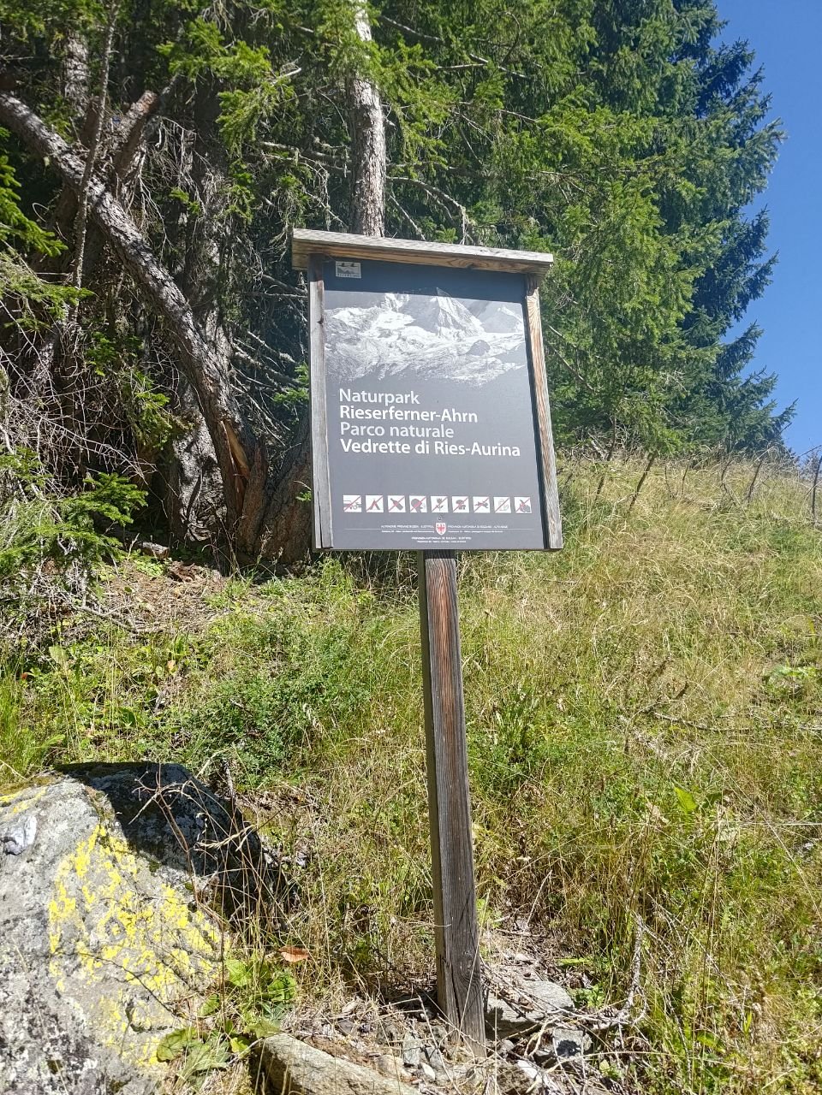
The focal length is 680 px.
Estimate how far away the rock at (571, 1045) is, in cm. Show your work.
Edges: (551, 1043), (591, 1043)
Real span ≈ 13.0 cm
Apparent span = 591 − 551 = 40 px
Depth = focal length × real span ÷ apparent span = 680 × 13.0 ÷ 40 = 221.0 cm
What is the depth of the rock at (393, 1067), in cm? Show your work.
Edges: (374, 1063), (410, 1072)
Real span ≈ 11.6 cm
Apparent span = √((410 − 374)² + (1072 − 1063)²) = 37 px
Depth = focal length × real span ÷ apparent span = 680 × 11.6 ÷ 37 = 213.2 cm
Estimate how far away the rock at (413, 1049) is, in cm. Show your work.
Edges: (409, 1031), (406, 1065)
Real span ≈ 11.1 cm
Apparent span = √((409 − 406)² + (1065 − 1031)²) = 34 px
Depth = focal length × real span ÷ apparent span = 680 × 11.1 ÷ 34 = 222.0 cm
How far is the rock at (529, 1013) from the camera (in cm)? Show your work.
Edges: (486, 1029), (568, 993)
Real span ≈ 31.2 cm
Apparent span = √((568 − 486)² + (1029 − 993)²) = 90 px
Depth = focal length × real span ÷ apparent span = 680 × 31.2 ÷ 90 = 235.7 cm
